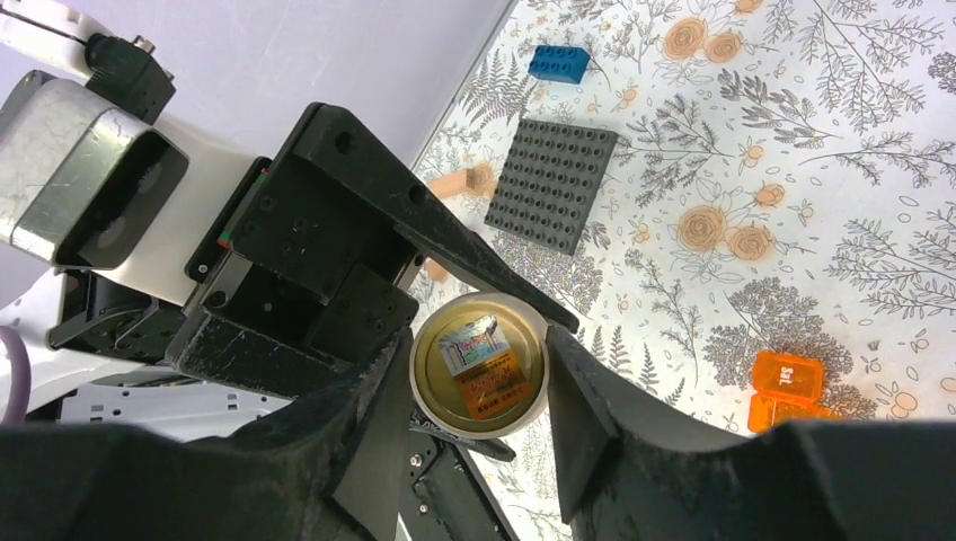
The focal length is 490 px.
(1) Looking at the image, how far left or right of the fingertips is the orange box near (788, 377), in centimeters? No need to be exact. Don't use digits.
Solution: Right twenty-one centimetres
(2) Advance the TCP 10 centimetres along its approach direction: would it remain short of the orange box near (788, 377)? Answer yes or no.
Solution: No
